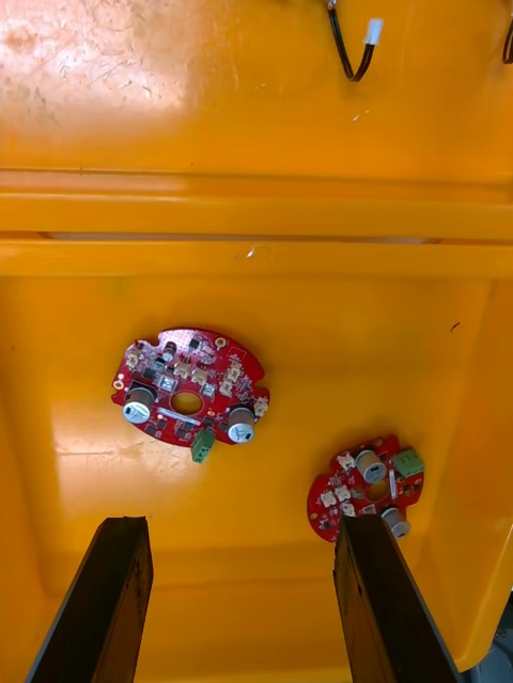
Q: Which is at less depth: the yellow bin @ (76, 64) or the point at (420, 337)?
Options: the point at (420, 337) | the yellow bin @ (76, 64)
A: the yellow bin @ (76, 64)
Q: Which is at less depth: the point at (444, 624) or the point at (131, 125)?
Options: the point at (444, 624) | the point at (131, 125)
A: the point at (131, 125)
Q: how far apart the point at (433, 588) and the yellow bin @ (76, 64)
Options: 41.9 cm | 26.2 cm
A: 41.9 cm
Q: Which is closer: the point at (433, 588), the point at (330, 467)?
Options: the point at (433, 588) | the point at (330, 467)
A: the point at (330, 467)
